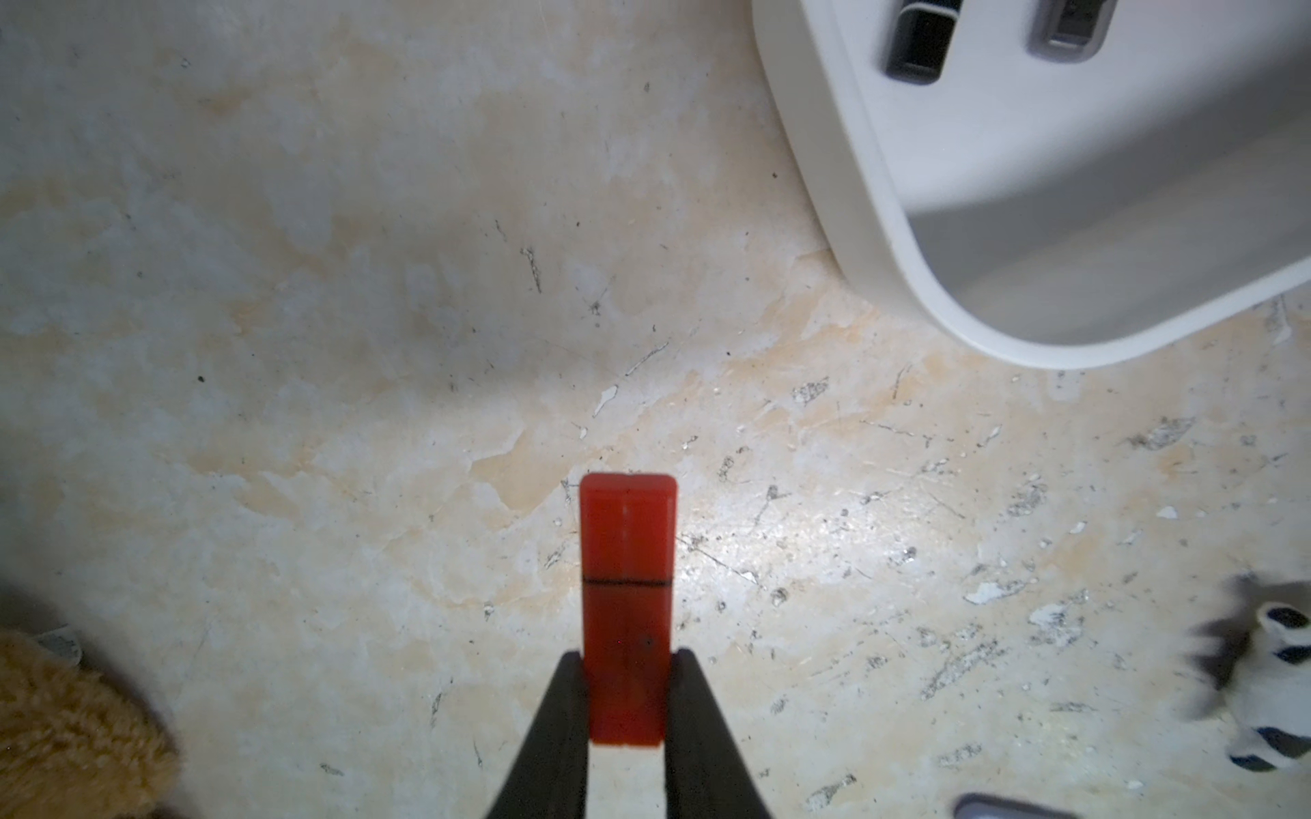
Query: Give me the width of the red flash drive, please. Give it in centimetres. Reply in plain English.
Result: Something like 1.5 cm.
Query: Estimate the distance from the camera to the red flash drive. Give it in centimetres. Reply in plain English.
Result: 7.8 cm or so.
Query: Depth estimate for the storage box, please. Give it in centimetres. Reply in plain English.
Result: Roughly 11.3 cm.
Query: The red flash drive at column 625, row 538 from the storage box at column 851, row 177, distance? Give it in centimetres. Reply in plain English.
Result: approx 9.8 cm
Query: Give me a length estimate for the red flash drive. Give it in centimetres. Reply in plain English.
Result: That's around 4.7 cm.
